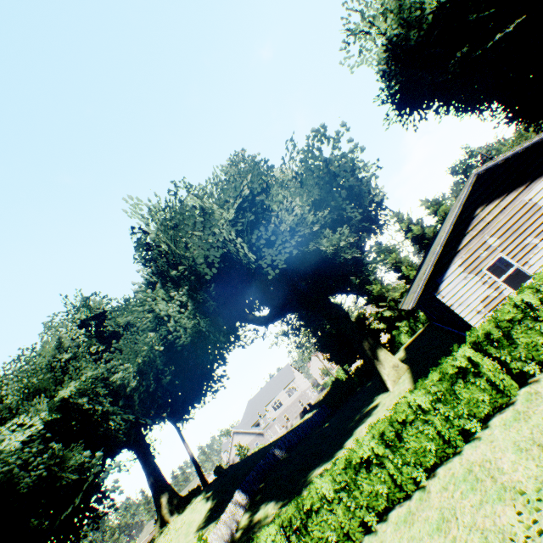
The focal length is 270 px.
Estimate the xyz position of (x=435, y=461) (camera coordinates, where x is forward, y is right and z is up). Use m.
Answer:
(8.02, 4.85, -5.63)

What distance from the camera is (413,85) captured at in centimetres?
1973

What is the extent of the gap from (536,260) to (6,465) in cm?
3036

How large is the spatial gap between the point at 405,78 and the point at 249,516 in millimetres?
32964

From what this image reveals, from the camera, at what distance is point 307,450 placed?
79.4 feet

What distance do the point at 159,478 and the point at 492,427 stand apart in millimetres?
38169

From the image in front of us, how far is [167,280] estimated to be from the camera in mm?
21547

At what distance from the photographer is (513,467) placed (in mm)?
5953

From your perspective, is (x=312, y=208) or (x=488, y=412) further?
(x=312, y=208)

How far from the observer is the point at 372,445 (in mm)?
8352

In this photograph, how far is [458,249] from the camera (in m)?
12.5

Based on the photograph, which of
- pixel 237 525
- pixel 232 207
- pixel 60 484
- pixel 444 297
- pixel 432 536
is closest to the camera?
pixel 432 536

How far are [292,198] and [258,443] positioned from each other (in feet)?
189

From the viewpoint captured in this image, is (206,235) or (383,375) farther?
(383,375)

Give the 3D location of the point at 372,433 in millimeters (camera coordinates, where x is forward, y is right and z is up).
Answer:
(8539, 3162, -5083)

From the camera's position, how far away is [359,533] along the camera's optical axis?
7.98 metres

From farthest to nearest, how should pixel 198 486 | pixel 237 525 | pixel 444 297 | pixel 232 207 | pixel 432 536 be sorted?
pixel 198 486, pixel 237 525, pixel 232 207, pixel 444 297, pixel 432 536

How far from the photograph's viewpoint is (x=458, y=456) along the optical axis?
7773 millimetres

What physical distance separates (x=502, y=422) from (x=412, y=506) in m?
3.41

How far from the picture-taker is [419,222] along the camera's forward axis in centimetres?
4003

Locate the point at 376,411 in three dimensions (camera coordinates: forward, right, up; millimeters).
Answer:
(18578, 7170, -9608)

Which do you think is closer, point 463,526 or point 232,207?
point 463,526

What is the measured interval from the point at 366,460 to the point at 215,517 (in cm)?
2368
